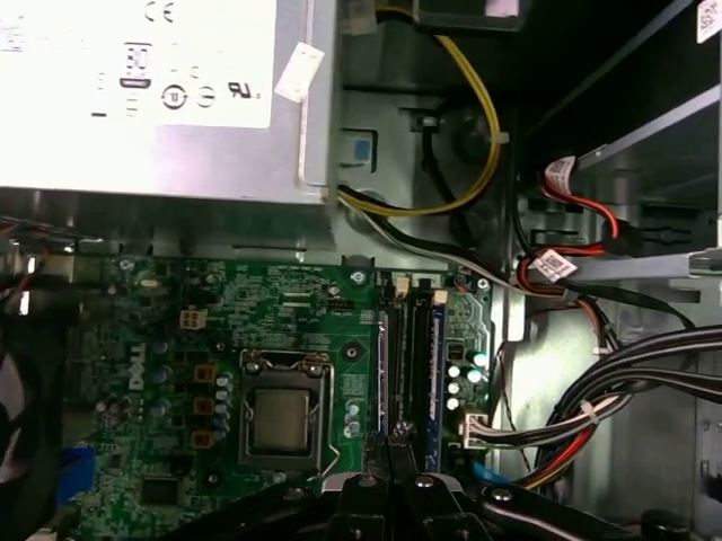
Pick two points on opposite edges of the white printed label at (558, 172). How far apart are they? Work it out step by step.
Physical span ≈ 1.4 cm
Edge pixels: (556, 189), (561, 159)
Span in the image = √((561 − 556)² + (189 − 159)²) = 30 px
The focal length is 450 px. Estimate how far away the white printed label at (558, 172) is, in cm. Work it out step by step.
Distance from the camera = focal length × physical span ÷ span in the image = 450 × 1.4 ÷ 30 = 21.0 cm
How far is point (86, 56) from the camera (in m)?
0.116
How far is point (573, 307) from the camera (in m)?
0.272
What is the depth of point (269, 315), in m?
0.257
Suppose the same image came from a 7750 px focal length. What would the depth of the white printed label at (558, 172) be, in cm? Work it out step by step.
Distance from the camera = focal length × physical span ÷ span in the image = 7750 × 1.4 ÷ 30 = 361.7 cm
